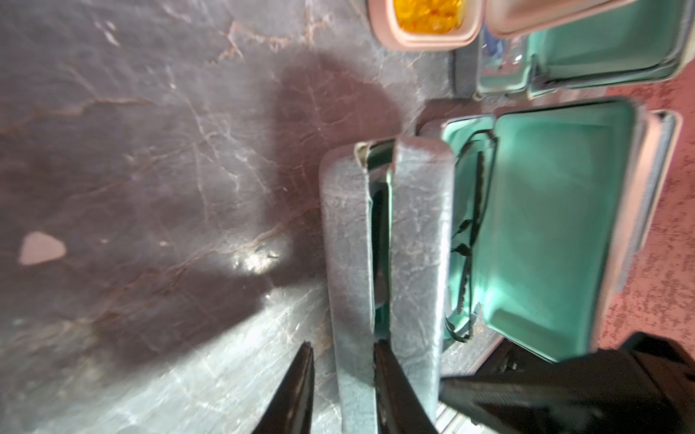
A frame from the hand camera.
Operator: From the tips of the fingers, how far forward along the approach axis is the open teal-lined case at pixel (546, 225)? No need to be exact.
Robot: 8 centimeters
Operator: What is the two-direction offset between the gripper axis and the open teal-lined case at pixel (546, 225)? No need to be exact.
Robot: 13 centimeters to the right, 1 centimeter up
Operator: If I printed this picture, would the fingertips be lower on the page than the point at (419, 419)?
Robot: no
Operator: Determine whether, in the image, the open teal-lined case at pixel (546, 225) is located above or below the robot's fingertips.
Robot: above
